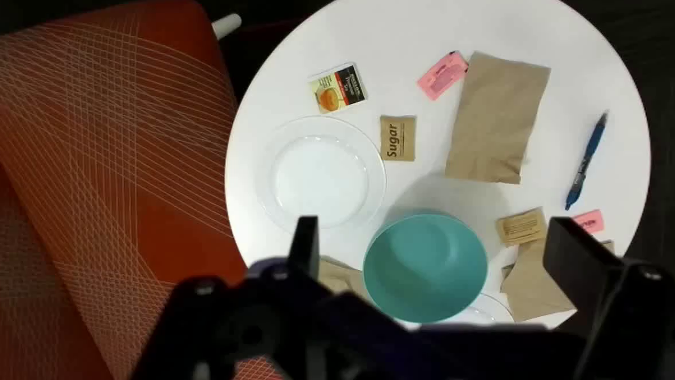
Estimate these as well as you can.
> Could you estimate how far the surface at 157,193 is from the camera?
Approximately 36.1 inches.
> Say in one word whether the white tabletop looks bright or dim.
bright
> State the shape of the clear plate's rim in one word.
round
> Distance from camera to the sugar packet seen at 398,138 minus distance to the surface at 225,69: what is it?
Approximately -12.5 inches.
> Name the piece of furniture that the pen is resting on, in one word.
table
